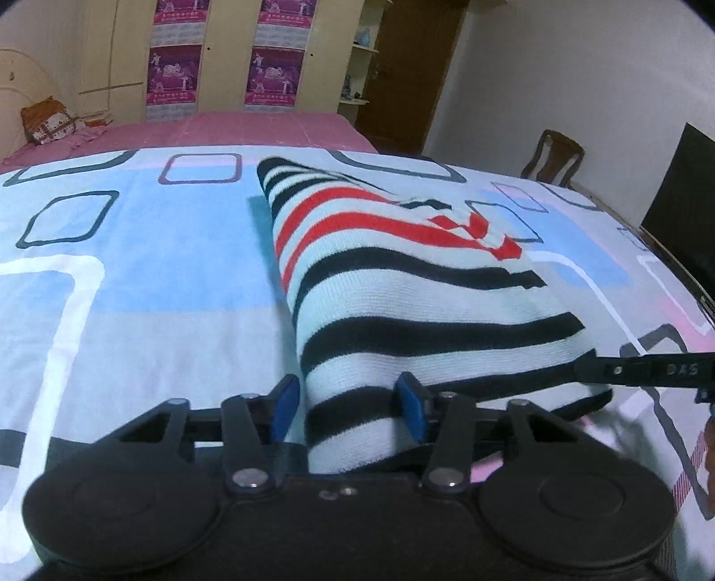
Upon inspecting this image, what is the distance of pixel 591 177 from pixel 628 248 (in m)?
1.608

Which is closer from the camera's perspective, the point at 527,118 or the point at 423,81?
the point at 527,118

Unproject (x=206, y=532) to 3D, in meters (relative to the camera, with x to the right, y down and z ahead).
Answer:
(-0.024, 0.038, 0.042)

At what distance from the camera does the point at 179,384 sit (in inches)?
6.31

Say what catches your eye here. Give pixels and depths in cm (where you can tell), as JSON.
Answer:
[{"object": "pink cover", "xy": [233, 127], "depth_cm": 133.5}, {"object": "brown door", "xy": [402, 75], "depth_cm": 258.2}, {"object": "bed", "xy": [133, 267], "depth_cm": 22.3}, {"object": "wooden chair", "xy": [554, 156], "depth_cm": 186.1}, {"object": "dark screen", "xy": [683, 201]}]

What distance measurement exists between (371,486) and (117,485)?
0.171 ft

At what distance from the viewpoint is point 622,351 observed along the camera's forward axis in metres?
0.280

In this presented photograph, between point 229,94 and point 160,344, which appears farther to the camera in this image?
point 229,94

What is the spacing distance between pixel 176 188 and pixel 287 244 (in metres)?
0.218

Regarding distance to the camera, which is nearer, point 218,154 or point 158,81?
point 218,154

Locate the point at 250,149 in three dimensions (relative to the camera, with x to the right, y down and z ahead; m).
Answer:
(-0.151, -0.235, 0.455)

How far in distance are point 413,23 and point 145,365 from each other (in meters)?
3.385

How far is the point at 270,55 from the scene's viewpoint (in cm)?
182.7

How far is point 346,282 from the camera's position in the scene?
16.7cm

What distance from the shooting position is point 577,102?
1.583 meters

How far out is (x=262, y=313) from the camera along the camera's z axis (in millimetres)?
214

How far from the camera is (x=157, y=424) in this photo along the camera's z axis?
8.2 centimetres

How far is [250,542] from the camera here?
0.042m
